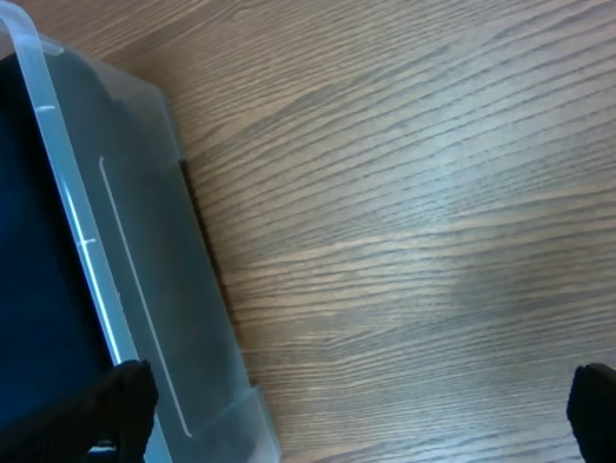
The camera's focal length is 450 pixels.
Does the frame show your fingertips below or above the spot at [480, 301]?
below
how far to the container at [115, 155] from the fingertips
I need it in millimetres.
about 280 mm
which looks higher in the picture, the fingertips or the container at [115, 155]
the container at [115, 155]
